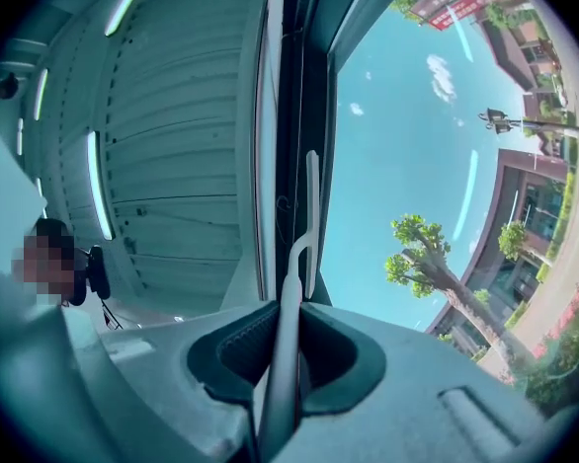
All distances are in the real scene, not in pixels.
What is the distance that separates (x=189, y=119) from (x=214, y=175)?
576mm

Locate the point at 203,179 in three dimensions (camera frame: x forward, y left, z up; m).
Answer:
(1.215, 0.785, 0.473)

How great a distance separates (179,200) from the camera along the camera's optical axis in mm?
1269

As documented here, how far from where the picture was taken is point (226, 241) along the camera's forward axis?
1460 millimetres

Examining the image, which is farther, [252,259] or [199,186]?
[199,186]

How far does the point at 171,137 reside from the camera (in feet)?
3.401

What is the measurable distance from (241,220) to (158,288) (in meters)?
1.805

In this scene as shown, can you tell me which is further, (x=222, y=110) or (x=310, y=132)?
(x=222, y=110)

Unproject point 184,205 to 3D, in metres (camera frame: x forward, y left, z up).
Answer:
(1.293, 1.033, 0.250)

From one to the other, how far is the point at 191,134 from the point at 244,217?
0.905 m

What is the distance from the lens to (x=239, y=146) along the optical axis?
1.037m

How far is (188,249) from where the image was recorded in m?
1.476

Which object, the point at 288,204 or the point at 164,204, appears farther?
the point at 164,204

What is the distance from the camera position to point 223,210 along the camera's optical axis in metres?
1.339

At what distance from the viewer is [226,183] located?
1244 mm

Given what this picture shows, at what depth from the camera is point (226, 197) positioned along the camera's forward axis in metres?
1.294

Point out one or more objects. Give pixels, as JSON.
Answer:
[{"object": "blade", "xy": [313, 220]}, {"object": "glass", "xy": [419, 152]}, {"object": "handle", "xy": [282, 368]}, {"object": "person", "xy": [53, 261]}]

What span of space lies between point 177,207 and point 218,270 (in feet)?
2.633
